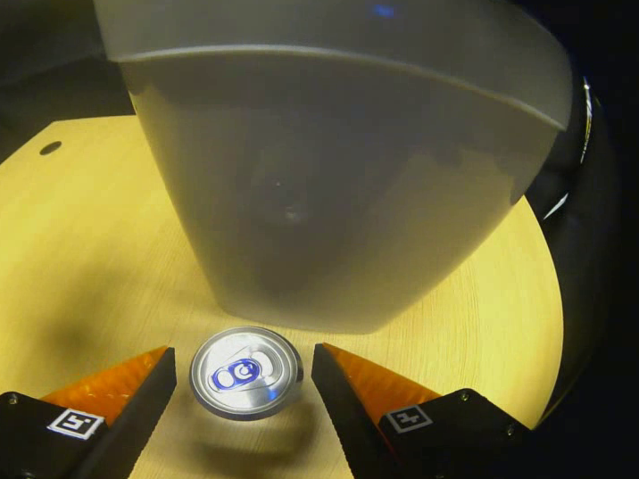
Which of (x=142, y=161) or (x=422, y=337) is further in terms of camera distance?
(x=142, y=161)

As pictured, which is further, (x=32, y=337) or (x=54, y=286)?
(x=54, y=286)

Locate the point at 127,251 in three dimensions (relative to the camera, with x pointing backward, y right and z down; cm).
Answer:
(-26.4, -21.0, 1.6)

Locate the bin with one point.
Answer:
(322, 172)

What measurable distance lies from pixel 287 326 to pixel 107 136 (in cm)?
52.4

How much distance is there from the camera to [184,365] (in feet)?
0.657

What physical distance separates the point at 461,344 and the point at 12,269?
0.548 meters

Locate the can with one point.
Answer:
[246, 373]

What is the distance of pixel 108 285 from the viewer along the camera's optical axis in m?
0.232

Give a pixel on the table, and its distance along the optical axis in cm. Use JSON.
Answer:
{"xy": [37, 261], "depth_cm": 22.2}

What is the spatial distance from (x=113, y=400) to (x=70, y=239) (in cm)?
30.2

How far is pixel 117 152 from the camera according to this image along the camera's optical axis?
1.233 ft

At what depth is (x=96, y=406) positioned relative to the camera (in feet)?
0.212

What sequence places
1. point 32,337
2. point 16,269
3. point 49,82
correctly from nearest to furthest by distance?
1. point 32,337
2. point 16,269
3. point 49,82

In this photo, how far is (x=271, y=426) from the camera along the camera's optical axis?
0.588ft

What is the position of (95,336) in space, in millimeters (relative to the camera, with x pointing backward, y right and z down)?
(-193, -203, 110)

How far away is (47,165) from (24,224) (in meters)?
0.177

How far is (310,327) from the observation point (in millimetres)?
223

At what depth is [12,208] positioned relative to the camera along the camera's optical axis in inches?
10.19

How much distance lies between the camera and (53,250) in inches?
9.42
